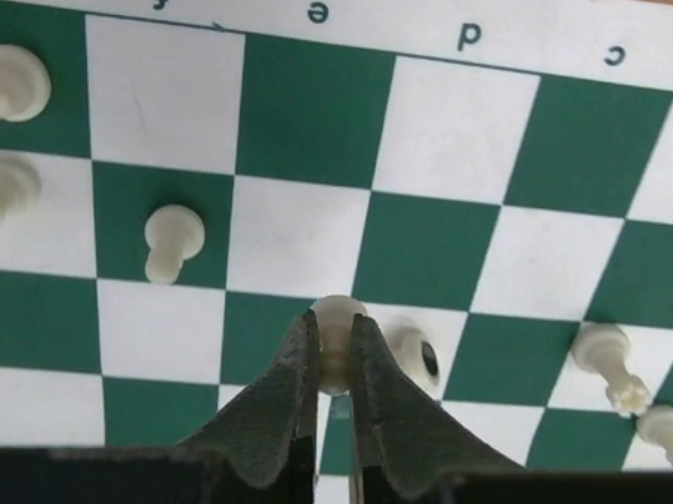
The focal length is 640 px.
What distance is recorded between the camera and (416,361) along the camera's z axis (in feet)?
0.618

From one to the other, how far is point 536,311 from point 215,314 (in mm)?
98

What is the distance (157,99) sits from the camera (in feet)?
0.523

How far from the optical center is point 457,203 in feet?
0.582

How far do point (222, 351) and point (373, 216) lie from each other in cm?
6.5

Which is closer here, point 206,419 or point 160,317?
point 160,317

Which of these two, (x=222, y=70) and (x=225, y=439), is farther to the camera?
(x=222, y=70)

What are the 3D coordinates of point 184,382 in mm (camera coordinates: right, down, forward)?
(-49, 42, 206)

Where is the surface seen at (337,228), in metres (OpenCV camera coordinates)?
(0.000, -0.007, 0.180)

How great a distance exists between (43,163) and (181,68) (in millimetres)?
45

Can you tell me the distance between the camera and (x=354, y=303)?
0.152 m

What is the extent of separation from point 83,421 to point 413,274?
12.1 cm

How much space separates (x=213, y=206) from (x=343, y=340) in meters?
0.064

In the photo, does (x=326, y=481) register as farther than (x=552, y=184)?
Yes

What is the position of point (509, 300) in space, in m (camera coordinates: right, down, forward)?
(0.053, 0.015, 0.195)

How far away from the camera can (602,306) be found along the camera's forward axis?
198mm

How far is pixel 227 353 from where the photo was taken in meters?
0.201

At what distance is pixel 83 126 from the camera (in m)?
0.162

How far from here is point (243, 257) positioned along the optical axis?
0.184 m

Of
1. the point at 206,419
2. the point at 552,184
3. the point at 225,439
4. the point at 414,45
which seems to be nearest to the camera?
the point at 225,439

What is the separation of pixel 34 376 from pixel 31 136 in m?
0.082

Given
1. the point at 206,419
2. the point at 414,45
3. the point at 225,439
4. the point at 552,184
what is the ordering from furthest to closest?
the point at 206,419
the point at 552,184
the point at 414,45
the point at 225,439

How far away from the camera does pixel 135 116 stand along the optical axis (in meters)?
0.161
